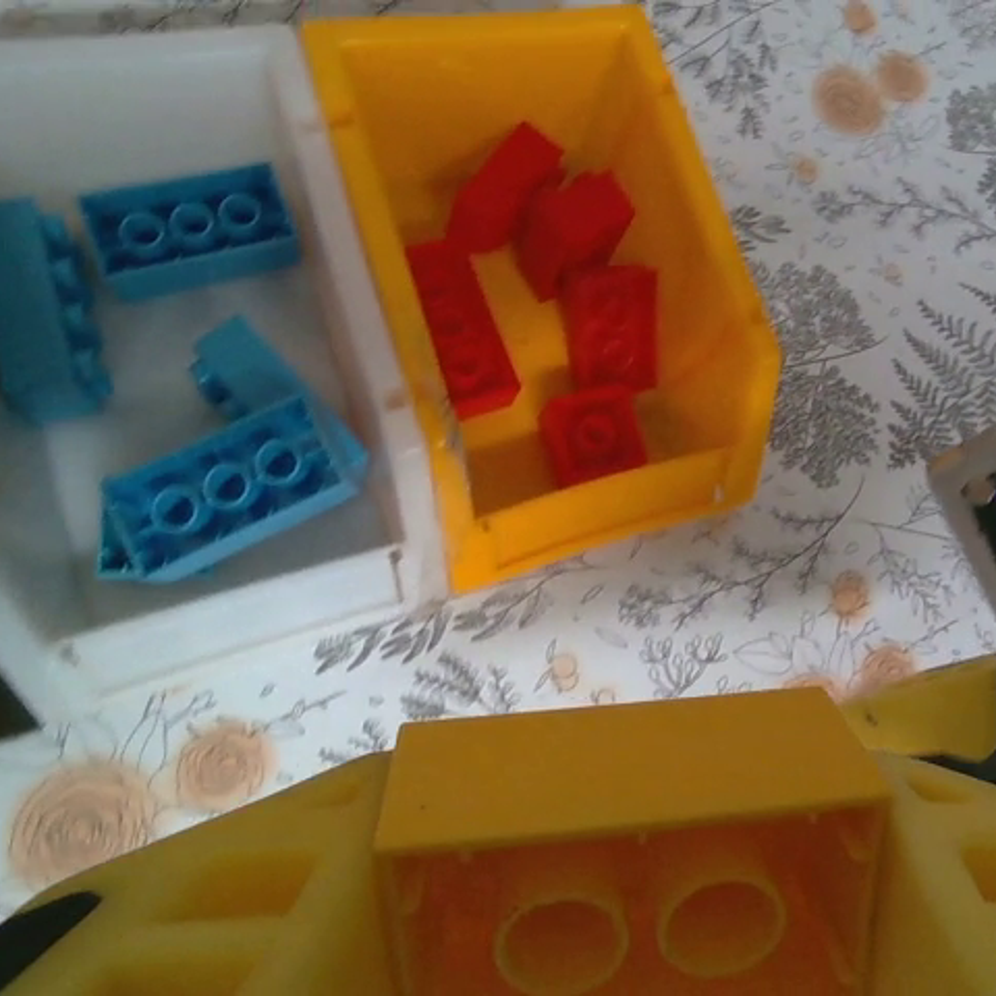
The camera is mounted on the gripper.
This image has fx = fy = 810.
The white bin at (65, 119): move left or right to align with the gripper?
right
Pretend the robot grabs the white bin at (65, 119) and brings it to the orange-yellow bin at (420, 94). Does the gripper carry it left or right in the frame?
right
